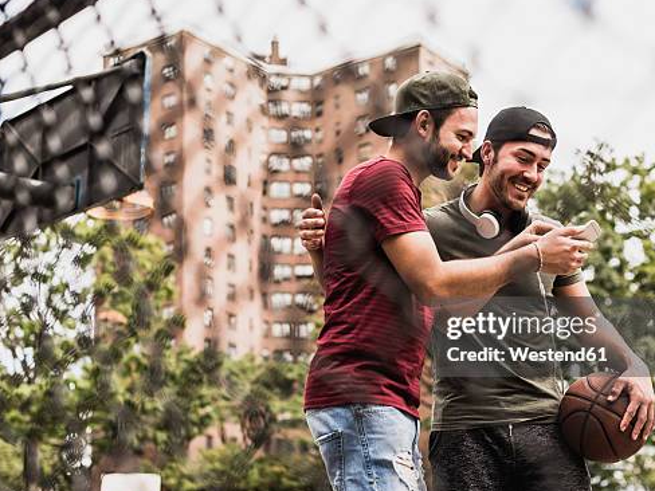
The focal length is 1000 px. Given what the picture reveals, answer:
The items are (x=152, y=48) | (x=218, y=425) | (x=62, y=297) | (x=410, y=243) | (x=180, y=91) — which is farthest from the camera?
(x=218, y=425)

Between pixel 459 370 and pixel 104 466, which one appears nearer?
pixel 459 370

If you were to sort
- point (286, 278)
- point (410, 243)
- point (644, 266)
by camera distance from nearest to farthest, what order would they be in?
point (410, 243)
point (286, 278)
point (644, 266)

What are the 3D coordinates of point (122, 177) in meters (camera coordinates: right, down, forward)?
(-0.50, -0.17, 2.48)

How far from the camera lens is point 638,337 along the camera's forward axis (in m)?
3.91

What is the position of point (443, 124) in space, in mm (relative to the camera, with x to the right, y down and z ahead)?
(125, -131, 1075)

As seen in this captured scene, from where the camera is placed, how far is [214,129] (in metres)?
2.41

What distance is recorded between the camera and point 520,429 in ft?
4.12

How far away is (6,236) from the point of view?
287 centimetres

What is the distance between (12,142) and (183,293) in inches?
268

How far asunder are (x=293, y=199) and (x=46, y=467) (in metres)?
9.04

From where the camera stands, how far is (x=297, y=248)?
195 cm

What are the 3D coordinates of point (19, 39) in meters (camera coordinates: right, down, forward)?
(-0.53, -0.36, 1.75)

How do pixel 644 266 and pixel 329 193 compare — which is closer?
pixel 329 193

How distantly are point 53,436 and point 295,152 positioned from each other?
902cm

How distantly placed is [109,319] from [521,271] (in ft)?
28.6

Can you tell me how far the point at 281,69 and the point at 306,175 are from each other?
7.0 inches

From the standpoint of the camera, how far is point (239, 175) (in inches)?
84.8

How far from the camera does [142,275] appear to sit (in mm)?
9689

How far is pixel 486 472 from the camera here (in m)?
1.25

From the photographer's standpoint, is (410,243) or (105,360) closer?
(410,243)

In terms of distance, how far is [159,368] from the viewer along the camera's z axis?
8506 millimetres

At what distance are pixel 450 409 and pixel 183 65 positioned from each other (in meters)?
1.61
